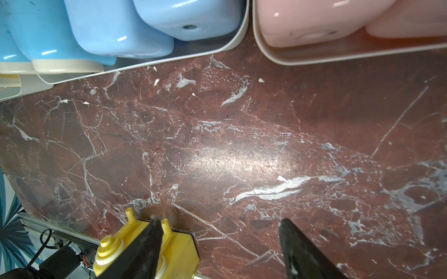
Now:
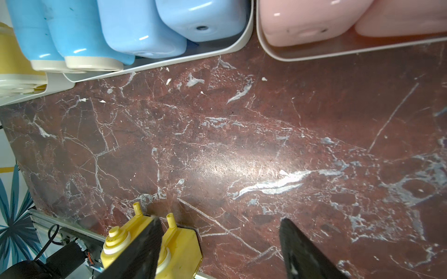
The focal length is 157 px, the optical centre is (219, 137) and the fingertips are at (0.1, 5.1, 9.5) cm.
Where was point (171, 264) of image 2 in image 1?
[168, 272]
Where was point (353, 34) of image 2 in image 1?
[361, 34]
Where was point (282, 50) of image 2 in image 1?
[281, 50]
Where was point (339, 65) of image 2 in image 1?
[343, 66]
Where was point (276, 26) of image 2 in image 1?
[277, 28]
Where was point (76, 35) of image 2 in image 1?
[41, 35]
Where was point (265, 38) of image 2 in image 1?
[262, 38]
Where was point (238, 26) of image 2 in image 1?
[232, 24]
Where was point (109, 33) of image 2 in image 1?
[80, 34]
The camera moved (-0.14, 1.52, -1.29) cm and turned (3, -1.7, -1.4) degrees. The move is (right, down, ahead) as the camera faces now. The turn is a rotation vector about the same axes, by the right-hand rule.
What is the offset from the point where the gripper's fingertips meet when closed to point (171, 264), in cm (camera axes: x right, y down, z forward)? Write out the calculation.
In image 1: (168, 272)
Lens distortion: small
With the camera's turn undone = (168, 272) rotated by (-3, 1.7, 1.4) degrees = (167, 284)
Parallax in y = 284 - 264 = 20 px
Pixels from centre = 284 - 137 = 147 px
Depth = (focal length · move down - pixels from centre · move ahead) / parallax = (157 · 1.52 - 147 · (-1.29)) / 20 = (238.64 - (-189.63)) / 20 = 428.27 / 20 = 21.4 cm
Right of the camera ≈ -6.6 cm
Down from the camera ≈ 16.2 cm
Offset = (right, down, depth) - fingertips = (-6.6, 16.2, 21.4) - (0.1, 5.1, 9.5) = (-6.7, 11.1, 11.9) cm
Between the fingers? no
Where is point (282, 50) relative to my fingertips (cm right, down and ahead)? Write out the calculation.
In image 1: (281, 50)
Lens distortion: small
With the camera's turn undone = (281, 50) rotated by (-3, 1.7, 1.4) degrees = (287, 61)
Parallax in y = 61 - 50 = 11 px
Pixels from centre = 61 - 137 = -76 px
Depth = (focal length · move down - pixels from centre · move ahead) / parallax = (157 · 1.52 - (-76) · (-1.29)) / 11 = (238.64 - 98.04) / 11 = 140.6 / 11 = 12.8 cm
Right of the camera ≈ 5.1 cm
Down from the camera ≈ -6.6 cm
Offset = (right, down, depth) - fingertips = (5.1, -6.6, 12.8) - (0.1, 5.1, 9.5) = (5.0, -11.7, 3.3) cm
Between the fingers? no
